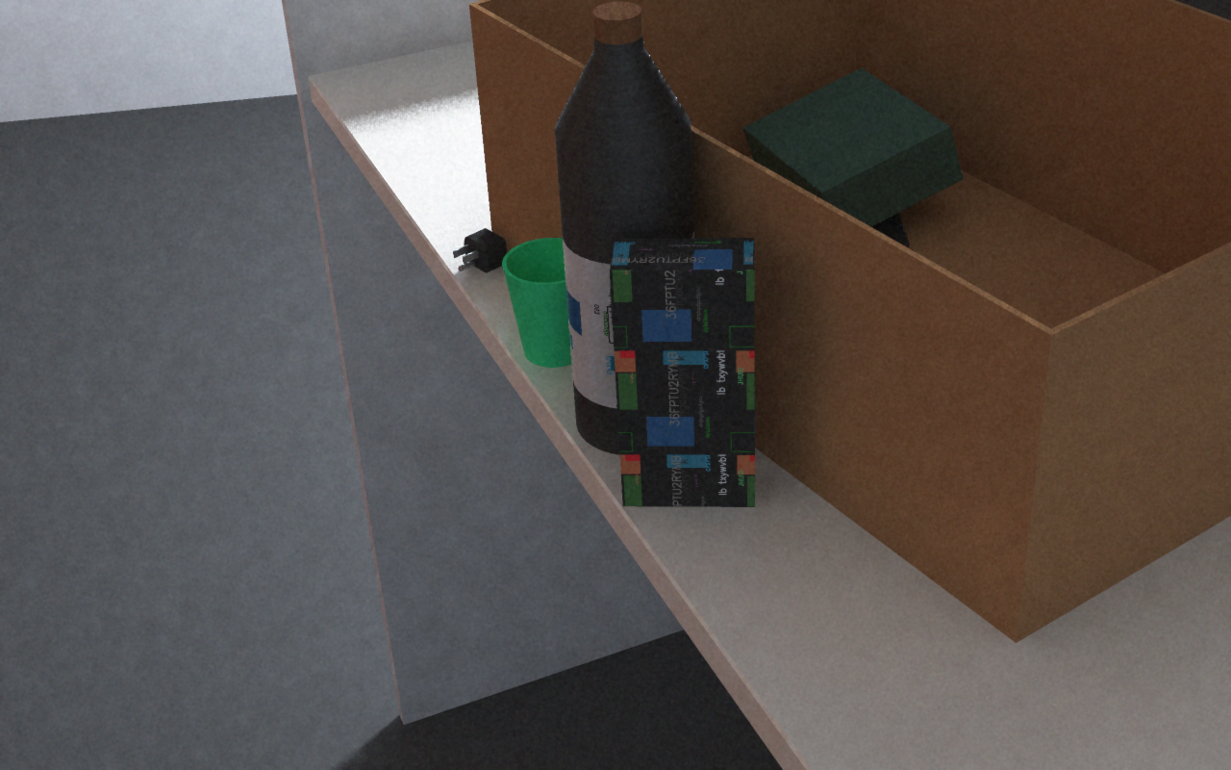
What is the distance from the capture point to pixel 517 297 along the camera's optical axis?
1269mm

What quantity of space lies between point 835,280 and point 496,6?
42.7cm

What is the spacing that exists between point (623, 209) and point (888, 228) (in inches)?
15.77

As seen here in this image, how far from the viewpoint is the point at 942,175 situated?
4.629ft

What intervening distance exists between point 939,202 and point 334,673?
1244mm

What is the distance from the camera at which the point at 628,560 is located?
7.544ft

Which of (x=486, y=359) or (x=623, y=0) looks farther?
(x=486, y=359)

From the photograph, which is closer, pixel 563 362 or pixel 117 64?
pixel 563 362

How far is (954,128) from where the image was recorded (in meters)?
1.51

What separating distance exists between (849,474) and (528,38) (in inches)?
16.01

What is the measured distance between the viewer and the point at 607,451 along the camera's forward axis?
3.971 ft

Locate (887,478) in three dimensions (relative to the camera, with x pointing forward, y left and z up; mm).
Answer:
(1085, -171, -59)

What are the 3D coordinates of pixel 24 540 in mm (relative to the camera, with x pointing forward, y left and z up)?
(2644, 907, -238)

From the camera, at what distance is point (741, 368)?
108.9 cm

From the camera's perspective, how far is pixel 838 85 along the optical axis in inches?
59.22

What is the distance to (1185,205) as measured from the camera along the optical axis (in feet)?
4.34

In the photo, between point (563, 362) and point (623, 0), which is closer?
point (563, 362)
